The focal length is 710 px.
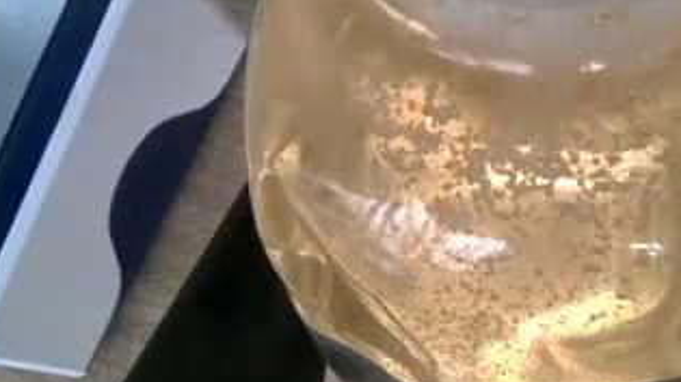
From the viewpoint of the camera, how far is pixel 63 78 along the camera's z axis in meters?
0.15

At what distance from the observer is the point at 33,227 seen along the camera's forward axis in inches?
6.08

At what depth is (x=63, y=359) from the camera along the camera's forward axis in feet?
0.60

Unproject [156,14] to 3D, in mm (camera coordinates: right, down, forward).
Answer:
(-40, -40, 161)

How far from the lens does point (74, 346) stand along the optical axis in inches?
7.31

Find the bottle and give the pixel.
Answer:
(554, 229)

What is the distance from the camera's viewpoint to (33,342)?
6.73 inches

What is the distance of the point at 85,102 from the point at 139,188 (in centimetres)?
3.3

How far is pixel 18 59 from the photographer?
0.16m

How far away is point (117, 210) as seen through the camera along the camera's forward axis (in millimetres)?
176

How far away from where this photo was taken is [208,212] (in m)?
0.21

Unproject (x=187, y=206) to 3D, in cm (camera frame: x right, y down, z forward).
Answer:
(-4.2, 0.4, 20.8)
